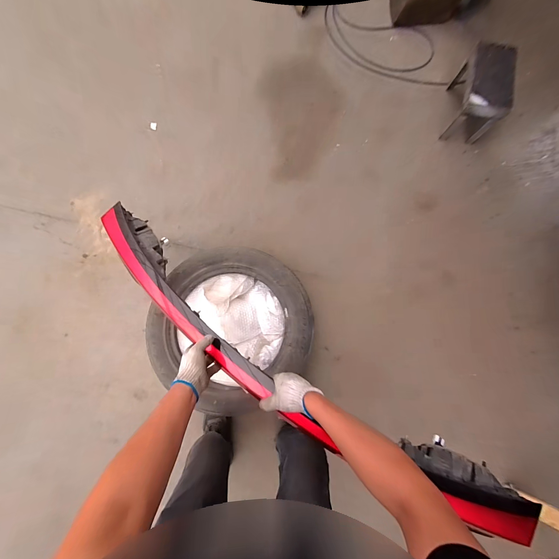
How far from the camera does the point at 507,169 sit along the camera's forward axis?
124.0 centimetres

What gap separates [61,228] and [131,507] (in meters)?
1.348

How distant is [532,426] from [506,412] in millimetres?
104

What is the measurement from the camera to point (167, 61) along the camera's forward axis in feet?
4.368

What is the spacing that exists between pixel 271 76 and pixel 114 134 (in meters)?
0.877

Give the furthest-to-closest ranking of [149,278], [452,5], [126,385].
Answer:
1. [452,5]
2. [126,385]
3. [149,278]

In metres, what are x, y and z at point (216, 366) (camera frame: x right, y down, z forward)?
(-0.159, 0.217, 0.636)

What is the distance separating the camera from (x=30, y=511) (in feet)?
3.095

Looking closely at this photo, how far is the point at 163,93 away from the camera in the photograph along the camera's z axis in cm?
131.7

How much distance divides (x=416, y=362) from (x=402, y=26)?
181.8 centimetres

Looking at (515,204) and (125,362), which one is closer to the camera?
(125,362)

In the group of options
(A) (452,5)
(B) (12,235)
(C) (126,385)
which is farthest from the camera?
(A) (452,5)

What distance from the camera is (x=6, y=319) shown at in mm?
1139

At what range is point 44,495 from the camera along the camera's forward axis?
0.955 m

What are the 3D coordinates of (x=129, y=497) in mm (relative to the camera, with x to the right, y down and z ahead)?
(-174, 252, 293)

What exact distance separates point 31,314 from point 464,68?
2.303 metres

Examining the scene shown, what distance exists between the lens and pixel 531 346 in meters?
1.136

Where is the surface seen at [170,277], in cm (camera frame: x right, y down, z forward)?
(-40.3, -0.7, 93.3)

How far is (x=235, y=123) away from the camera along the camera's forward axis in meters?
1.332

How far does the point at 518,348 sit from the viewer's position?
1.183 metres

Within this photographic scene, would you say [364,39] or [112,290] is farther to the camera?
[364,39]

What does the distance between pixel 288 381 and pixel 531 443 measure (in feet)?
4.746

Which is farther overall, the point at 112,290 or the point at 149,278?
the point at 112,290
